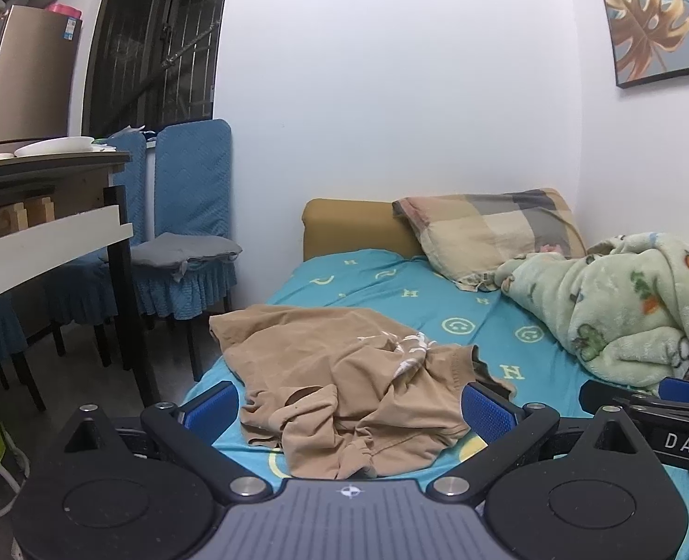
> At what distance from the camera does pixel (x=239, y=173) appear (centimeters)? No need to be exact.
I'd estimate 134cm.
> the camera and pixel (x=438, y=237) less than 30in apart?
no
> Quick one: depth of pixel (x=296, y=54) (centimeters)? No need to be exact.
118cm, roughly.
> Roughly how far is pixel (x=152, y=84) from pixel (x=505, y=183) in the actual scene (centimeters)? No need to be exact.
They're about 169cm apart.
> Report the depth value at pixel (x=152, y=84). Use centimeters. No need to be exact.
The camera is 133cm from pixel (x=152, y=84).
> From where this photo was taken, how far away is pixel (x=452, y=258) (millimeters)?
It's roughly 989mm from the lens.
